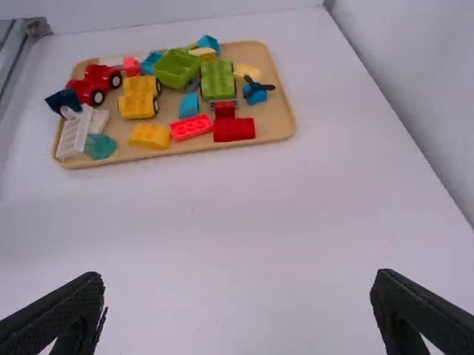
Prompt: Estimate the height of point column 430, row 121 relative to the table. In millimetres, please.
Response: 21 millimeters

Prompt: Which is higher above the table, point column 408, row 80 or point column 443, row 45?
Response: point column 443, row 45

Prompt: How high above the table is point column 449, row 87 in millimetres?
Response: 77 millimeters

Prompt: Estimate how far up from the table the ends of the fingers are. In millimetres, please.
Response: 252 millimeters

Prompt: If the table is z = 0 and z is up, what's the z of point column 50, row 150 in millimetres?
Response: 0 millimeters

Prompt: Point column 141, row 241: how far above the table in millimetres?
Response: 0 millimeters

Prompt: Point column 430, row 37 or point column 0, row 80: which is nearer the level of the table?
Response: point column 0, row 80

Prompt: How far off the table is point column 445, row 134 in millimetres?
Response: 28 millimeters

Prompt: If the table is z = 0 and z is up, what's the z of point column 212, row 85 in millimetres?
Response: 27 millimeters

